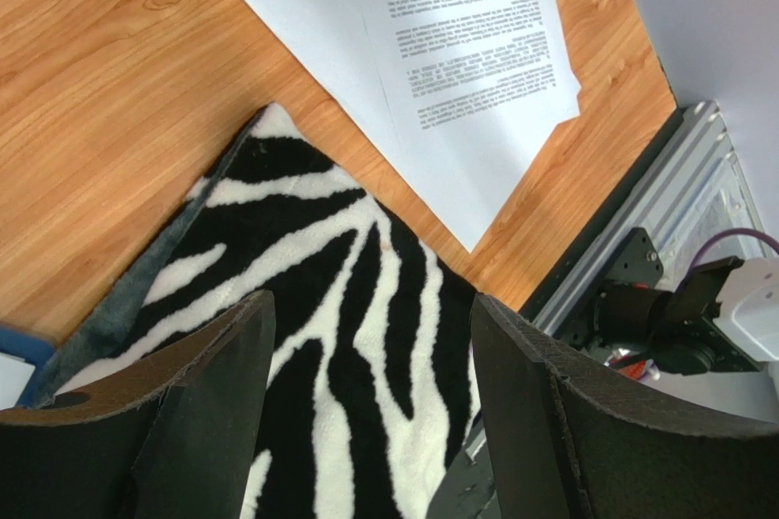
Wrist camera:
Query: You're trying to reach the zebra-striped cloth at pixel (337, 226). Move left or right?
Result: left
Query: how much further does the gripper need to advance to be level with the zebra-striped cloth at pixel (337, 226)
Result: about 5.1in
